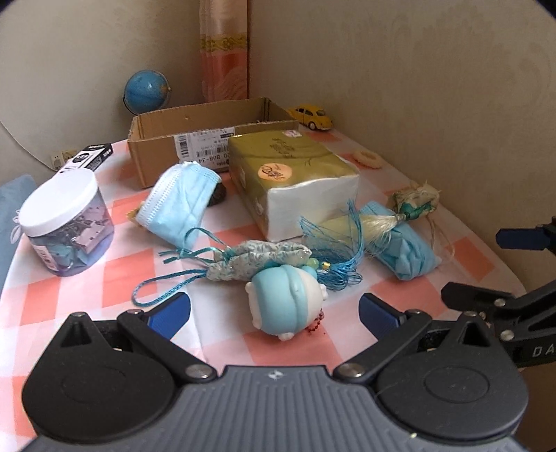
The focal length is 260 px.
Q: To get the tissue pack to the blue-and-white squishy toy, which way does it have to go in the frame: down or up?
[A] up
[B] down
A: B
Q: With the teal tasselled sachet as the fixed target, is the open cardboard box at pixel column 209, row 136 moved down or up in the image?
[A] down
[B] up
A: A
Q: can you tell me if the white lid is down or up from the blue-and-white squishy toy in the picture?
[A] down
[B] up
A: B
Q: Versus the open cardboard box at pixel column 209, row 136, is the blue-and-white squishy toy closer or farther in camera depth?
[A] closer
[B] farther
A: A
Q: To be at the teal tasselled sachet, must the open cardboard box at pixel column 209, row 136 go farther from the camera or closer to it?
[A] closer
[B] farther
A: A
